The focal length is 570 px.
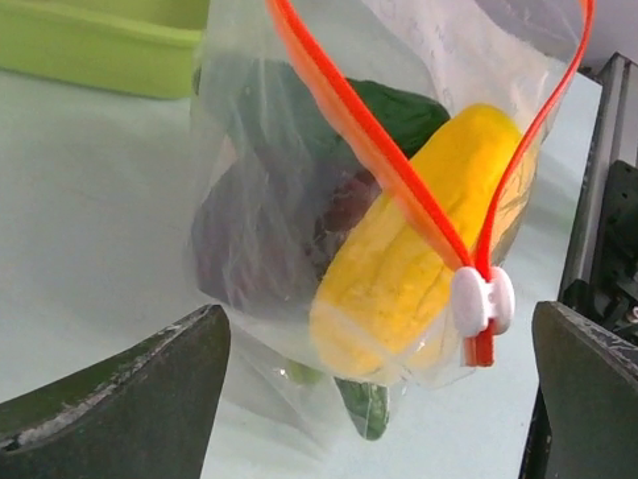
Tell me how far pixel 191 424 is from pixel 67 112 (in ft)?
1.128

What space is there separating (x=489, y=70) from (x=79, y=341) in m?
0.256

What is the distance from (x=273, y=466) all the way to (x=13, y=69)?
317 mm

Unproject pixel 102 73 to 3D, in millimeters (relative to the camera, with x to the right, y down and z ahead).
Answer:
(-147, -113, 407)

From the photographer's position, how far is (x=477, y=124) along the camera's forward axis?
0.621 feet

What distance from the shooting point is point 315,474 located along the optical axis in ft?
1.021

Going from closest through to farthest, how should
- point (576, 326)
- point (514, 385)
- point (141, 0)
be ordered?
point (576, 326) → point (514, 385) → point (141, 0)

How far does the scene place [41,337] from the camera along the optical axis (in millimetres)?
320

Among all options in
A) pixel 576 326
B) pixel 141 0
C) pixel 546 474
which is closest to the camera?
pixel 576 326

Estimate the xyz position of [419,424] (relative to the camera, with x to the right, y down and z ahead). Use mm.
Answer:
(62, 113, 342)

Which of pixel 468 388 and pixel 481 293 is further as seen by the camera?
pixel 468 388

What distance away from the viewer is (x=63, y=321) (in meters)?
0.328

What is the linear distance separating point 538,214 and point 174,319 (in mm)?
310

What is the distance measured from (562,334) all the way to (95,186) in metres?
0.331

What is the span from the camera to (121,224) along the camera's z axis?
370 millimetres

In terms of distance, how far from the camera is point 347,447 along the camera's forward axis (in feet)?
1.060

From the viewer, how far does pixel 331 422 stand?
1.079 feet

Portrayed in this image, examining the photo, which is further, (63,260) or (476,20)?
(63,260)

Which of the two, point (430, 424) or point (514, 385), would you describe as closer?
point (430, 424)

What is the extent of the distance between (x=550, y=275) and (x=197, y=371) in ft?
1.232

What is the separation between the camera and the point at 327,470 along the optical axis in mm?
314

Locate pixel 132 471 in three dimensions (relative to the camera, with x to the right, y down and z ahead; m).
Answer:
(-0.030, 0.038, 0.097)

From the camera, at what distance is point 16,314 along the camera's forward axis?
324 millimetres
